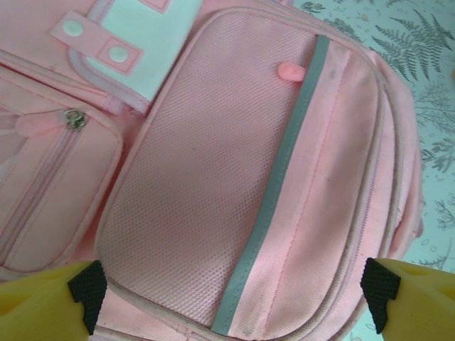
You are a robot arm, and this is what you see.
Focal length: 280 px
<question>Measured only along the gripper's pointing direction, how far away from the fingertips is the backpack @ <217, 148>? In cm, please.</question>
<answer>8.7</answer>
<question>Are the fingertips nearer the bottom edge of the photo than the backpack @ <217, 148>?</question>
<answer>yes</answer>
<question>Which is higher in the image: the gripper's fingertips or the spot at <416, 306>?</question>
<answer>the gripper's fingertips</answer>
